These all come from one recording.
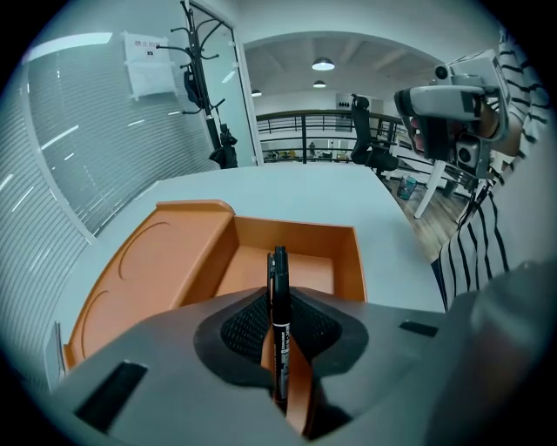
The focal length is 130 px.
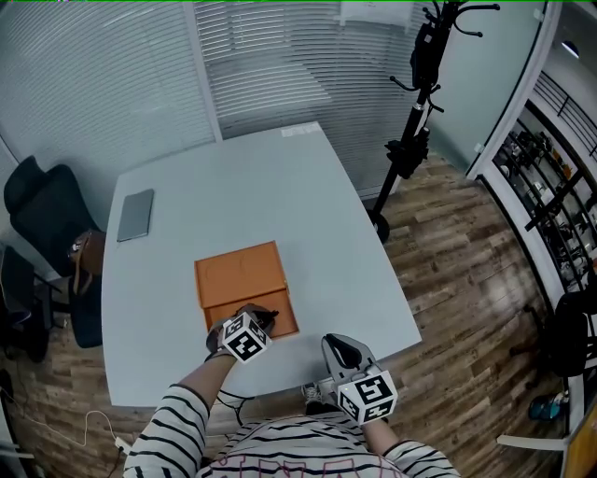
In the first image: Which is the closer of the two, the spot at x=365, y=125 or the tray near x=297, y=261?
the tray near x=297, y=261
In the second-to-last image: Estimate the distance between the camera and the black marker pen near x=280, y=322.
0.090 m
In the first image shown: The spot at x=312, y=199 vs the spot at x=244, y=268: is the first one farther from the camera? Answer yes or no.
yes
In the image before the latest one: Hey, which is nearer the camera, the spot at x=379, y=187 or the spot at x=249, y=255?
the spot at x=249, y=255
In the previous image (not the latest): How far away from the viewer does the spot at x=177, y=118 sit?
0.623 m
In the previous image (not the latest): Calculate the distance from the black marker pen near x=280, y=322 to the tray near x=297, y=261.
0.074 m
